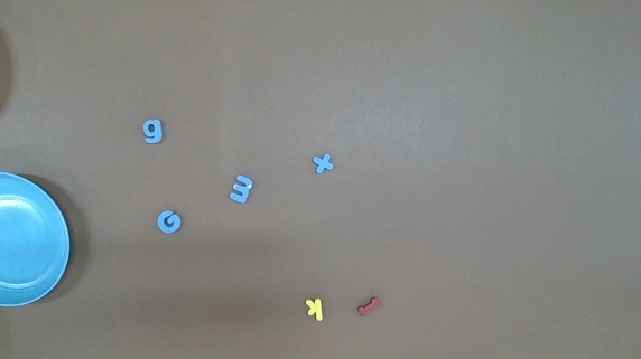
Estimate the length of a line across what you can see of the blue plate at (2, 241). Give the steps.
Real size ≈ 19.7 cm
Edge pixels: (1, 172), (1, 305)
Size in the image = 305 − 172 = 133 px
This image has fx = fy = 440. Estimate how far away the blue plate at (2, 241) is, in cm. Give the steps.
Depth = focal length × real size ÷ size in the image = 440 × 19.7 ÷ 133 = 65.2 cm
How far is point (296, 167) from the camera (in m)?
0.624
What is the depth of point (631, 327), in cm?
65.3
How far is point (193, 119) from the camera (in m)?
0.616
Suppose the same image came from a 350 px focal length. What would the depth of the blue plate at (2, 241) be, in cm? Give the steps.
Depth = focal length × real size ÷ size in the image = 350 × 19.7 ÷ 133 = 51.8 cm
